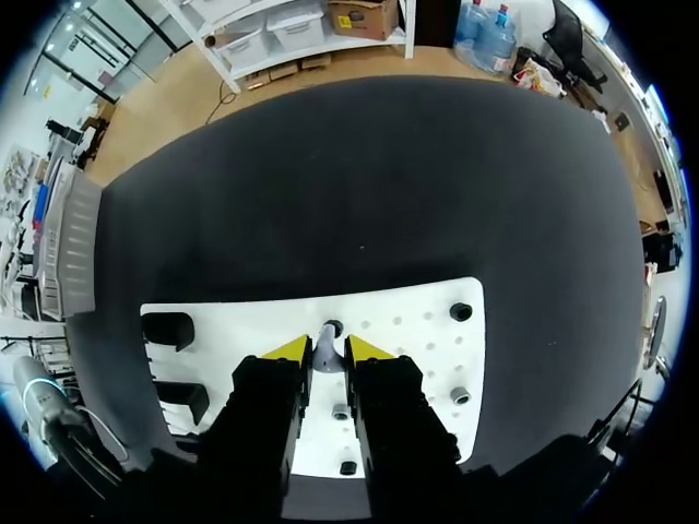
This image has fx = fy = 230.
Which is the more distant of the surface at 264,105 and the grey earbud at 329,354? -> the surface at 264,105
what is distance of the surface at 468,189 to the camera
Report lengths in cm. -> around 13.9 centimeters
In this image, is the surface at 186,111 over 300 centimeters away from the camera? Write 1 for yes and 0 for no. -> 0
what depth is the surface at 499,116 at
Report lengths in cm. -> around 13.9 centimeters
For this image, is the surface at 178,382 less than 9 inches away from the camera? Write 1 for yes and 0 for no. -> 1
